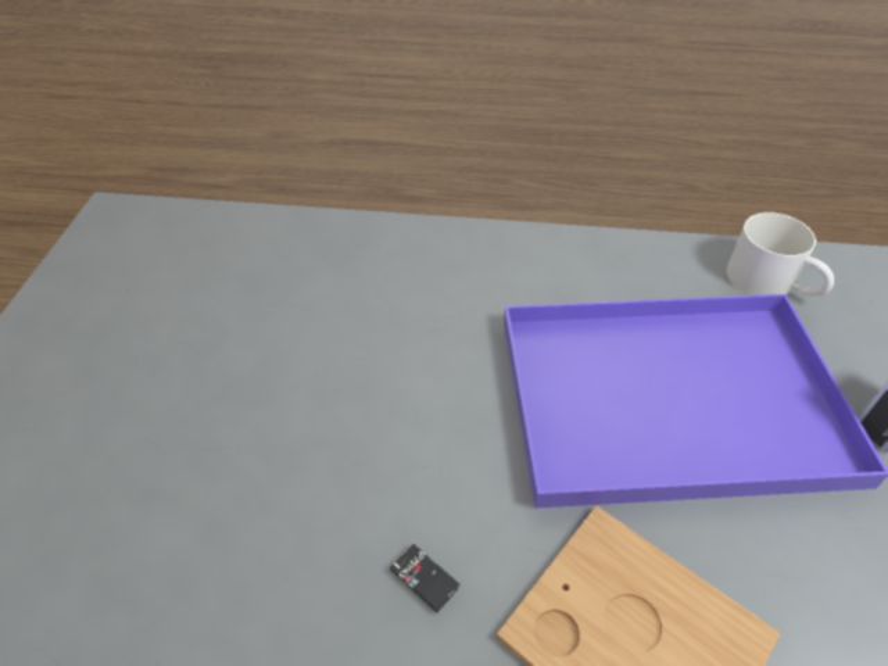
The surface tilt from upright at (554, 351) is 90 degrees.
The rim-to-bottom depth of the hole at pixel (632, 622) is 0.4 cm.
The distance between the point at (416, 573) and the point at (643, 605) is 20.1 cm.
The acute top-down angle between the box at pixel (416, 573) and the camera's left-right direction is 42 degrees.
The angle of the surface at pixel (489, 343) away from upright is 90 degrees.
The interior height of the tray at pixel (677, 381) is 2.5 cm.
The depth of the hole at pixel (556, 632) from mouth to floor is 0.7 cm.
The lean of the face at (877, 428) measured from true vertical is 0 degrees.
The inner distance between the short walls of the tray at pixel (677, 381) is 34.0 cm.
